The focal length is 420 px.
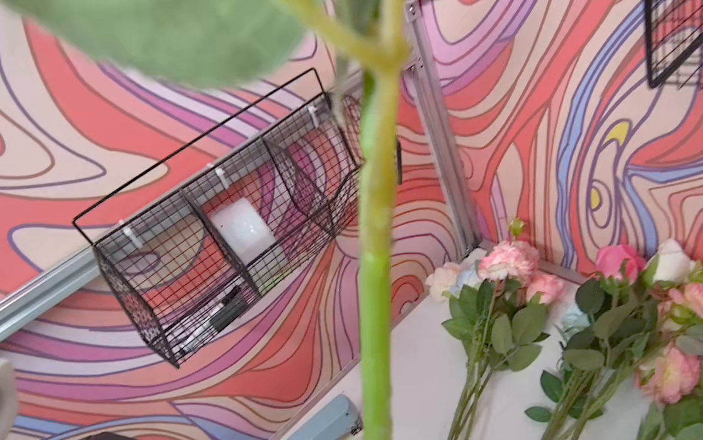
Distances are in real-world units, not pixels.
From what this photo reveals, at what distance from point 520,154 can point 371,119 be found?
2.302ft

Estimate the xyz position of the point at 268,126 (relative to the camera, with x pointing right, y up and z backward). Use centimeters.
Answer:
(-11.4, 11.9, -61.1)

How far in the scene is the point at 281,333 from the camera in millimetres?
709

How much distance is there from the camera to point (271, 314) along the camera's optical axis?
69.3 centimetres

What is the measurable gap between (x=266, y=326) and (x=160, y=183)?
0.266 m

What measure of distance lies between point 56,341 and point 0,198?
17.4cm

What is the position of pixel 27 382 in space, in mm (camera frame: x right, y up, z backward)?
(-399, -189, -537)

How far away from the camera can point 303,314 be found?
2.374 feet

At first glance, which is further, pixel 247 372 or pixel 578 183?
pixel 247 372

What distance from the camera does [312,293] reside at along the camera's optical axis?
725 millimetres

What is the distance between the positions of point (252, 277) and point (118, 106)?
24.6 cm

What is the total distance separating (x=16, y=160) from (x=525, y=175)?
0.686 metres

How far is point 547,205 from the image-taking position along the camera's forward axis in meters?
0.691

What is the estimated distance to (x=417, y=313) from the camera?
0.760 meters

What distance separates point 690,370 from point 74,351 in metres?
0.740

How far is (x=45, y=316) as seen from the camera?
53.4 cm

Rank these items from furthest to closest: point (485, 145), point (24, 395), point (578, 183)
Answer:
1. point (485, 145)
2. point (578, 183)
3. point (24, 395)

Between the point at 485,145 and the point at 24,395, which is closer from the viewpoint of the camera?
the point at 24,395

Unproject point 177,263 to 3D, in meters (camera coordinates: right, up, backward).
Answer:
(-0.231, -0.057, -0.582)

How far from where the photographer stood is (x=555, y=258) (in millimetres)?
734

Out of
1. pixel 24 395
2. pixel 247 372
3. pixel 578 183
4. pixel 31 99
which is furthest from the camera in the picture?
pixel 247 372

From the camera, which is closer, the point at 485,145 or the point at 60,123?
the point at 60,123

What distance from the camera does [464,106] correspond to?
72.1cm
